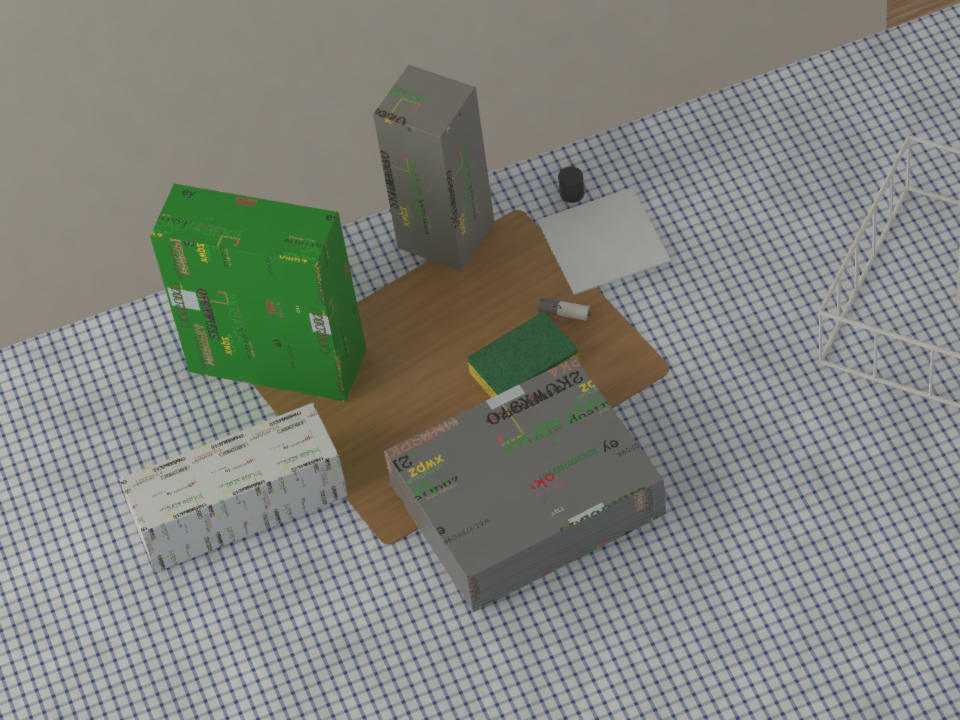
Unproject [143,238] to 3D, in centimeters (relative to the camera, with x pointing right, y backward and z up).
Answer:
(-38.6, -339.6, 13.9)

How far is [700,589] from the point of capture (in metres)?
2.67

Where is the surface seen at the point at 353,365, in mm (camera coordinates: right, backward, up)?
(-121, -2830, -5)

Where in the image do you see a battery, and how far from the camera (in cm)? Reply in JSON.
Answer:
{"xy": [564, 309], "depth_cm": 285.5}

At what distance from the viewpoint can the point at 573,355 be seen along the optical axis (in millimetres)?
2811

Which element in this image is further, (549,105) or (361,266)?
(549,105)

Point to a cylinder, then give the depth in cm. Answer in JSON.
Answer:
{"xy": [571, 184], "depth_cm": 293.2}

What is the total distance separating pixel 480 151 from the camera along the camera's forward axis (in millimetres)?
2849

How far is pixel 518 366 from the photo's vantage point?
110.38 inches

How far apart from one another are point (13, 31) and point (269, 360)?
0.52m

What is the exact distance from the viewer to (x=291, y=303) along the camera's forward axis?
272.2cm

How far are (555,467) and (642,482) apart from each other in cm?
8.1

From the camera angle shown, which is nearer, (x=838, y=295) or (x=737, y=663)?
(x=737, y=663)

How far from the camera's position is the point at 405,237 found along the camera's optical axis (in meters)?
2.91

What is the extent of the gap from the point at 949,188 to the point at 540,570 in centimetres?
59.5

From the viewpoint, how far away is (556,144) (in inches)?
139.57

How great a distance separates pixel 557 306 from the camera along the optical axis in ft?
9.37

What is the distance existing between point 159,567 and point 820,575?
1.985 ft
